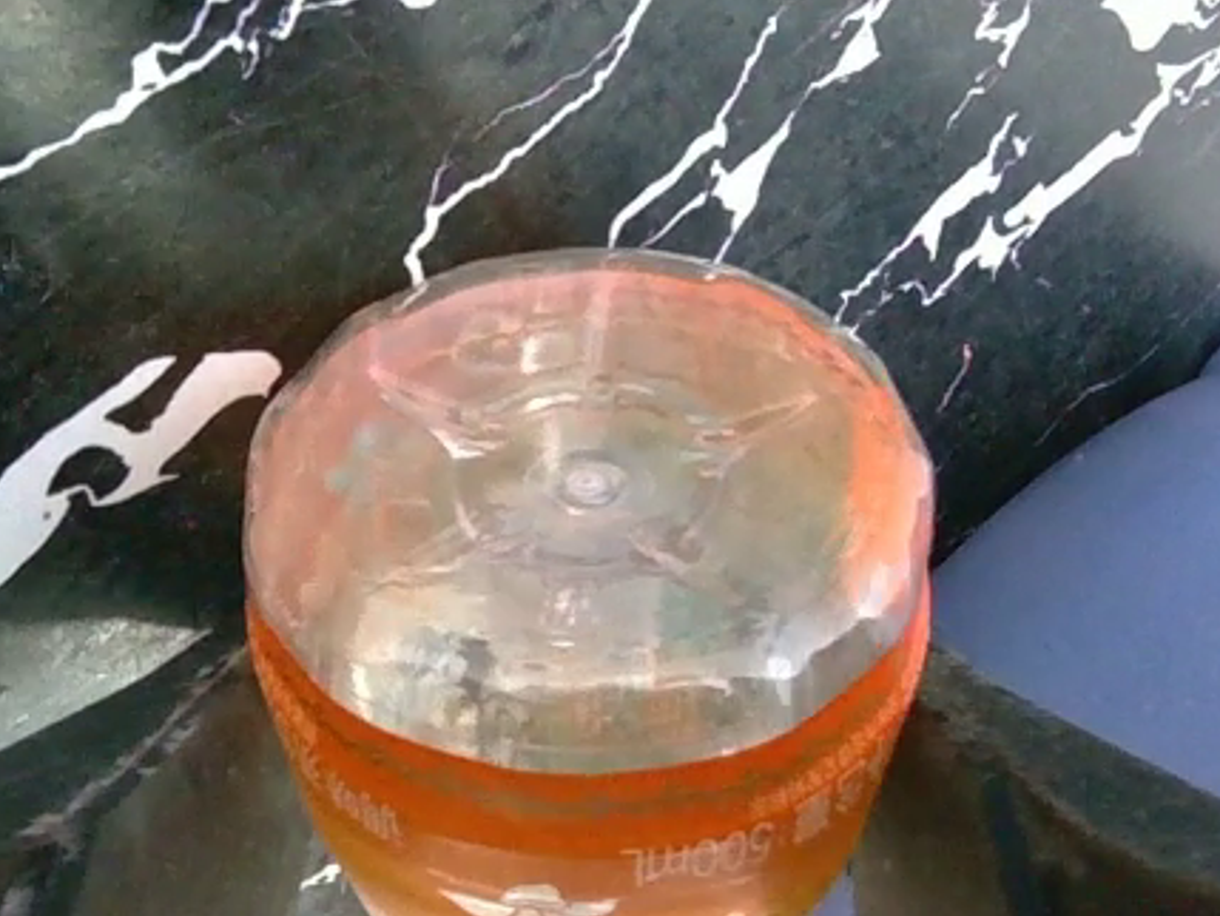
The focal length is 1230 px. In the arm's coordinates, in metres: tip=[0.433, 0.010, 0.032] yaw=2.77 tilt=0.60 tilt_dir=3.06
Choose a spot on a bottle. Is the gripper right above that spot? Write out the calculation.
Bottle: at (595, 479)
Going straight down, the gripper lands at: (497, 524)
Gap right in the picture ≈ -0.010 m, ignoring height (the point only appears right of the landing spot because of the viewpoint)
Gap up in the picture ≈ 0.042 m
Picture right, in the arm's axes = (cos(yaw), sin(yaw)) = (cos(2.77), sin(2.77)) = (-0.932, 0.363)
Picture up, in the arm's axes = (-sin(yaw), cos(yaw)) = (-0.363, -0.932)
Move = gap right * picture right + gap up * picture up = -0.010 * (-0.932, 0.363) + 0.042 * (-0.363, -0.932) = (-0.006, -0.043) m
Target = tip + move = (0.433, 0.010) + (-0.006, -0.043) = (0.427, -0.033) m
Length of the move = sqrt((-0.006)^2 + (-0.043)^2) = 0.043 m
Lined up (within 0.02 m)? 0.043 >= 0.02, so no
